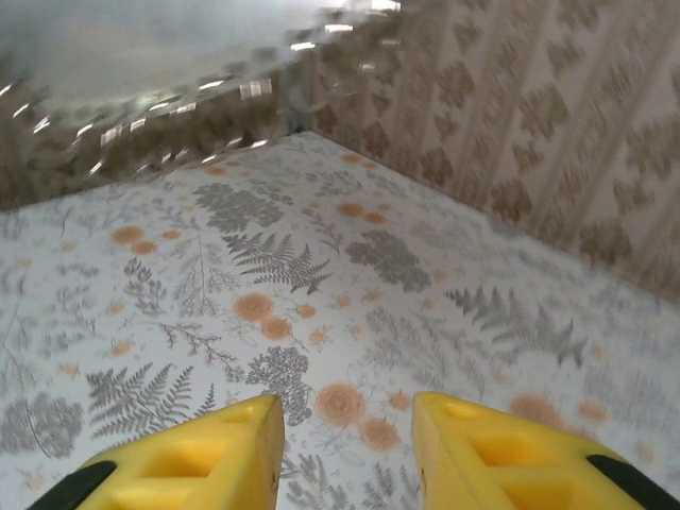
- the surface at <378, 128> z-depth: 0.775 m.
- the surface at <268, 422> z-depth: 0.078 m.
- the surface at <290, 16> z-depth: 0.094 m.
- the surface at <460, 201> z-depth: 0.700 m.
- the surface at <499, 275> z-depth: 0.523 m.
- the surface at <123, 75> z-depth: 0.109 m.
